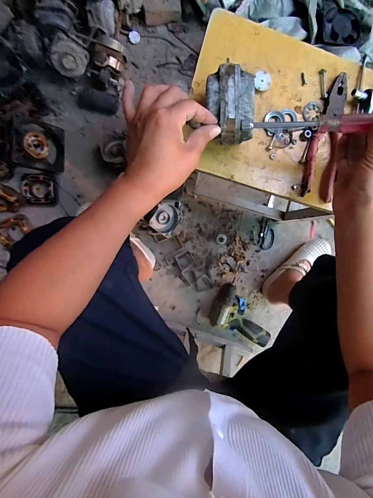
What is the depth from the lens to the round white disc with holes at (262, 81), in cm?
41.9
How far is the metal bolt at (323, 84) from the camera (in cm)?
43.5
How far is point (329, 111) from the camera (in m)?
0.43
